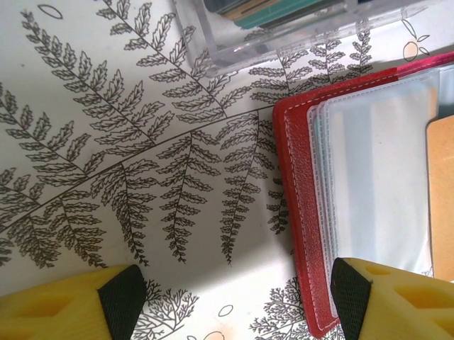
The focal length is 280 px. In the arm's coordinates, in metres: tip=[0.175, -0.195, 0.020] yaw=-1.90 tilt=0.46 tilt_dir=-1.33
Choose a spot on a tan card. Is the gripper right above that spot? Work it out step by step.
Tan card: at (440, 130)
Where the gripper would land: (223, 257)
Error right in the image ≈ 0.095 m
Error up in the image ≈ 0.043 m
Image right, in the arm's axes = (cos(yaw), sin(yaw)) = (cos(-1.90), sin(-1.90)) = (-0.323, -0.946)
Image up, in the arm's axes = (-sin(yaw), cos(yaw)) = (0.946, -0.323)
Move = error right × image right + error up × image up = 0.095 × (-0.323, -0.946) + 0.043 × (0.946, -0.323) = (0.010, -0.104) m
New position = tip + move = (0.175, -0.195) + (0.010, -0.104) = (0.185, -0.299) m
Length of the move = √(0.010² + (-0.104)²) = 0.104 m
Lined up (within 0.02 m)? 0.104 ≥ 0.02, so no
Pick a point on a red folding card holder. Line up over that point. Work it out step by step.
Red folding card holder: at (291, 110)
Where the gripper would land: (223, 257)
Error right in the image ≈ 0.021 m
Error up in the image ≈ 0.053 m
Image right, in the arm's axes = (cos(yaw), sin(yaw)) = (cos(-1.90), sin(-1.90)) = (-0.323, -0.946)
Image up, in the arm's axes = (-sin(yaw), cos(yaw)) = (0.946, -0.323)
Move = error right × image right + error up × image up = 0.021 × (-0.323, -0.946) + 0.053 × (0.946, -0.323) = (0.043, -0.037) m
New position = tip + move = (0.175, -0.195) + (0.043, -0.037) = (0.218, -0.232) m
Length of the move = √(0.043² + (-0.037)²) = 0.057 m
Lined up before the move (within 0.02 m)? 0.057 ≥ 0.02, so no
